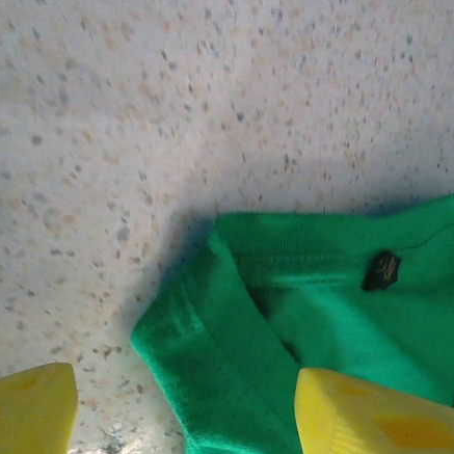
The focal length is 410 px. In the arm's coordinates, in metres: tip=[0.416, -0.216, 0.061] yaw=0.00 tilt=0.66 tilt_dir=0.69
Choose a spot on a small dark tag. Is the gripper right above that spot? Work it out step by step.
Small dark tag: at (381, 275)
Where the gripper would land: (112, 334)
Gap right in the picture ≈ 0.092 m
Gap up in the picture ≈ 0.017 m
Picture right, in the arm's axes = (cos(yaw), sin(yaw)) = (cos(0.00), sin(0.00)) = (1.000, 0.000)
Picture up, in the arm's axes = (-sin(yaw), cos(yaw)) = (0.000, 1.000)
Move = gap right × picture right + gap up × picture up = 0.092 × (1.000, 0.000) + 0.017 × (0.000, 1.000) = (0.092, 0.017) m
Goal = tip + move = (0.416, -0.216) + (0.092, 0.017) = (0.508, -0.199) m
Length of the move = √(0.092² + 0.017²) = 0.094 m
Lined up (within 0.02 m)? 0.094 ≥ 0.02, so no
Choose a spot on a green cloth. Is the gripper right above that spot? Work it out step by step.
Green cloth: at (270, 302)
Where the gripper would land: (112, 334)
Gap right in the picture ≈ 0.047 m
Gap up in the picture ≈ 0.010 m
Picture right, in the arm's axes = (cos(yaw), sin(yaw)) = (cos(0.00), sin(0.00)) = (1.000, 0.000)
Picture up, in the arm's axes = (-sin(yaw), cos(yaw)) = (0.000, 1.000)
Move = gap right × picture right + gap up × picture up = 0.047 × (1.000, 0.000) + 0.010 × (0.000, 1.000) = (0.047, 0.010) m
Goal = tip + move = (0.416, -0.216) + (0.047, 0.010) = (0.463, -0.206) m
Length of the move = √(0.047² + 0.010²) = 0.048 m
Lined up (within 0.02 m)? 0.048 ≥ 0.02, so no
